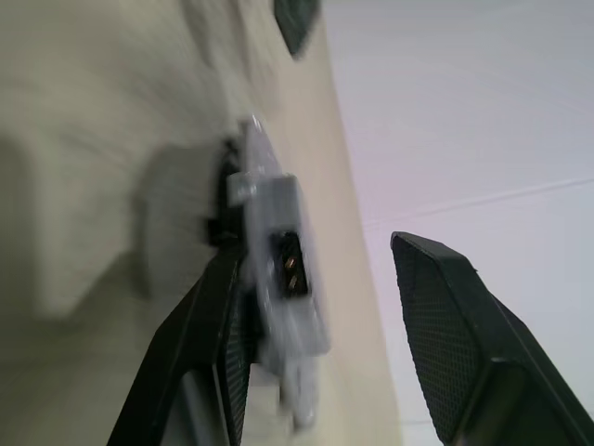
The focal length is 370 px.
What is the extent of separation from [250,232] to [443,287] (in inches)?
1.91

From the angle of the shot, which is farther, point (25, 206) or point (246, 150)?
point (246, 150)

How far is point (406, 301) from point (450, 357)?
2.5cm

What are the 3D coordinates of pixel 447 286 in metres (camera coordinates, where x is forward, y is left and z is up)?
(0.071, -0.030, -0.012)

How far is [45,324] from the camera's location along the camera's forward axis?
77 millimetres

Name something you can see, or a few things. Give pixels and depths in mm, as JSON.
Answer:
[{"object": "lid", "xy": [277, 251], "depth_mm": 100}]

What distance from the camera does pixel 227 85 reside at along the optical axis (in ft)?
0.661

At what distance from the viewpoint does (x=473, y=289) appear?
0.069 m

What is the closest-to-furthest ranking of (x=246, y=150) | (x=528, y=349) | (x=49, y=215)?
(x=528, y=349)
(x=49, y=215)
(x=246, y=150)

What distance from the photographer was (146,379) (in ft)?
0.202

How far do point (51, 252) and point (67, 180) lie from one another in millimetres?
18

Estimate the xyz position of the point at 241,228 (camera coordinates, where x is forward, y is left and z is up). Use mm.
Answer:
(101, 14, -1)

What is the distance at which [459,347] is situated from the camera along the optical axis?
6.6 cm

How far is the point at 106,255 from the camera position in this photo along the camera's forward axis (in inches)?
3.68

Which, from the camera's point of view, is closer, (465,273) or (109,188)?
(465,273)

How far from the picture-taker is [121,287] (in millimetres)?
95

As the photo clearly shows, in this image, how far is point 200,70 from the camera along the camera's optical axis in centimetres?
17.0
